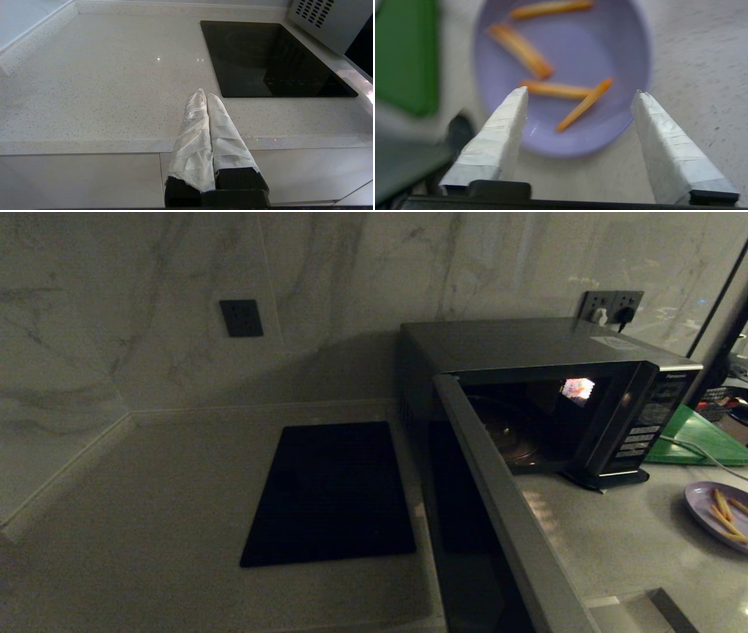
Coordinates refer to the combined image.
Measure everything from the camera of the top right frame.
Identify the one closer to the camera: the point at (495,95) or the point at (470,101). Answer: The point at (495,95)
Give me the range from the camera to the green board at (404,55). Measure in centimeters. Answer: Roughly 26.8 cm
how far apart the point at (495,95) and the point at (457,59)
Measure in centimeters. Answer: Roughly 8.4 cm
Please report the distance between the lens and the point at (457,59). Measure in centimeters. Answer: Roughly 26.1 cm
How far away from the viewer does the point at (401,70) sit? Measure in centimeters. Answer: Roughly 27.9 cm
What distance separates the point at (448,134) from the camera? Measure in centimeters. Answer: Roughly 27.2 cm
